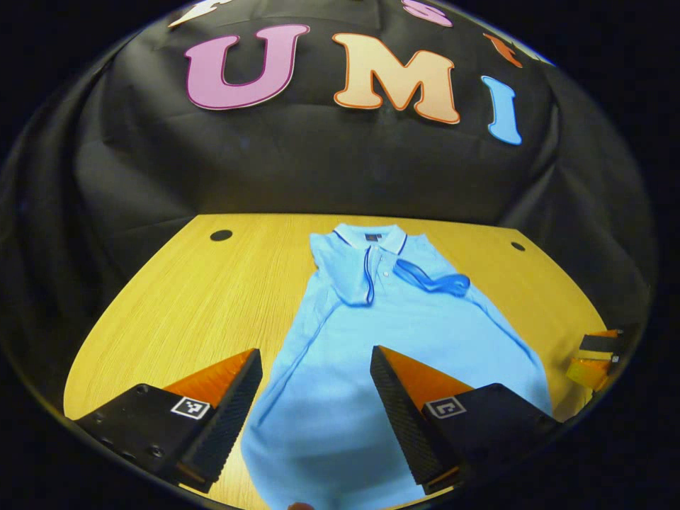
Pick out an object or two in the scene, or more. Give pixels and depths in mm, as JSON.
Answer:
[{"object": "light blue polo shirt", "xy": [360, 333], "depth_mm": 259}, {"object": "wooden table", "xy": [177, 312], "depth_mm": 247}]

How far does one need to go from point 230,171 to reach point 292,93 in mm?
271

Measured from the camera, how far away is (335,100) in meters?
0.41

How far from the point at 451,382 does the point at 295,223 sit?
20.63 inches

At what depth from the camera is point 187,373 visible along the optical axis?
0.566 ft

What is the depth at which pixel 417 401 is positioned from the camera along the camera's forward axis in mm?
75

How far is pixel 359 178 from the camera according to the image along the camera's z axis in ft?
1.81

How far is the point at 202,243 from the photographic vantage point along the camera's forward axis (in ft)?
1.38

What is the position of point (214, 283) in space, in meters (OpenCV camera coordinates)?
(-0.196, 0.051, 0.313)

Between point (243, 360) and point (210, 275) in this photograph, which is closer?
point (243, 360)

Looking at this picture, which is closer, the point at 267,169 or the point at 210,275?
the point at 210,275

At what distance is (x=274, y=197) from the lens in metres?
0.56

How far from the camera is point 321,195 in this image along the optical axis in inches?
22.46

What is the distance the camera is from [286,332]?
0.833 ft

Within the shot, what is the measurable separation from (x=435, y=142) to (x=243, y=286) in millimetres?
584

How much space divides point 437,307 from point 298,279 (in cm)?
22.0

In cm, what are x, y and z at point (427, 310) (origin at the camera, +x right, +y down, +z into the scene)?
(12.5, 8.8, 29.6)

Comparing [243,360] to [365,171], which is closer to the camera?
[243,360]
